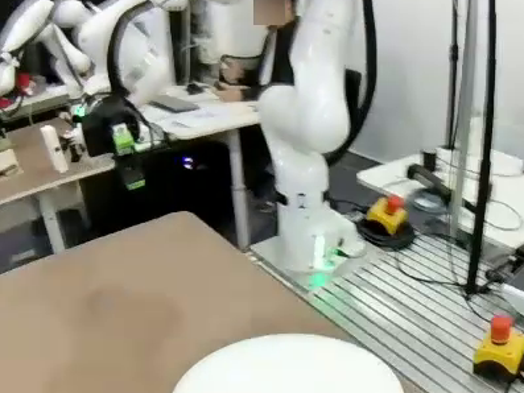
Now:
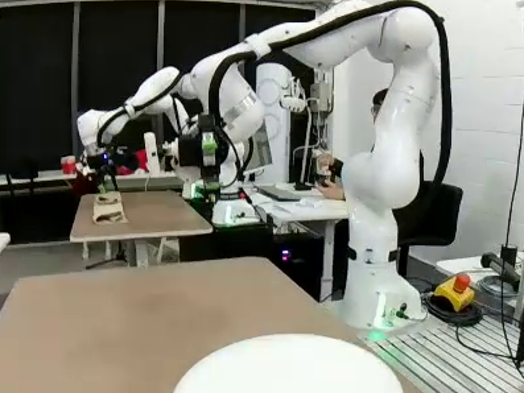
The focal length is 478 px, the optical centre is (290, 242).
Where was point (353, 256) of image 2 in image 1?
[283, 201]
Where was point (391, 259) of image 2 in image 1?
[324, 199]
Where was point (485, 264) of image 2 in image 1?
[409, 175]
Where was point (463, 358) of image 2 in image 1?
[411, 291]
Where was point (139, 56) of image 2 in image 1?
out of view
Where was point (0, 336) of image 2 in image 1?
out of view
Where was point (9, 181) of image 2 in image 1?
out of view
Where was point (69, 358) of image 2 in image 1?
out of view
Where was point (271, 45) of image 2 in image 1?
out of view
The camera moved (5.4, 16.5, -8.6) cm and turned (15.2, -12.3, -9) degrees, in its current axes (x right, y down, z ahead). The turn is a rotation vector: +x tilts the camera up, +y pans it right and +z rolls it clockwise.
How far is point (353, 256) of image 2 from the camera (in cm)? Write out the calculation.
Same point in image 1: (283, 201)
Lens distortion: small
Corrected for the turn = (283, 201) rotated by (-15.2, 12.3, 9) degrees = (384, 337)
Disparity in y = 337 − 256 = 81 px
Pixels from centre = 337 − 242 = 95 px
Depth = (focal length × move down − pixels from centre × move ahead) / disparity = (478 × 16.5 − 95 × (-8.6)) / 81 = (7887 − (-817)) / 81 = 8704 / 81 = 107.5 cm
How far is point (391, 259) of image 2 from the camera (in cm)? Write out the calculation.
Same point in image 1: (324, 199)
Lens distortion: small
Corrected for the turn = (324, 199) rotated by (-15.2, 12.3, 9) degrees = (428, 342)
Disparity in y = 342 − 259 = 83 px
Pixels from centre = 342 − 242 = 100 px
Depth = (focal length × move down − pixels from centre × move ahead) / disparity = (478 × 16.5 − 100 × (-8.6)) / 83 = (7887 − (-860)) / 83 = 8747 / 83 = 105.4 cm
